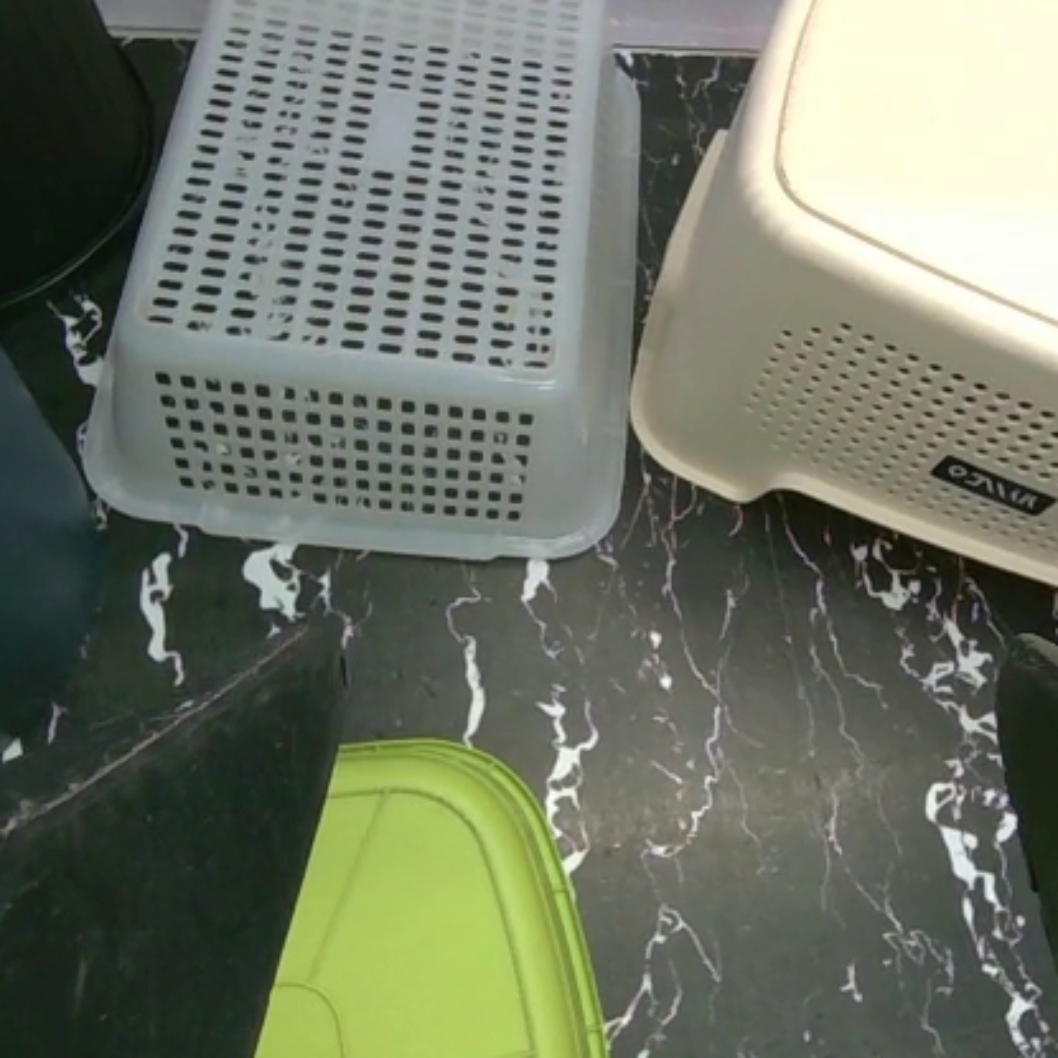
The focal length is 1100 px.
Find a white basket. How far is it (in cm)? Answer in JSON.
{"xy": [364, 380], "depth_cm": 46.8}
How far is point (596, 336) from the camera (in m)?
0.552
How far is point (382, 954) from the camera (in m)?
0.397
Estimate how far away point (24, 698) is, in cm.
45.8
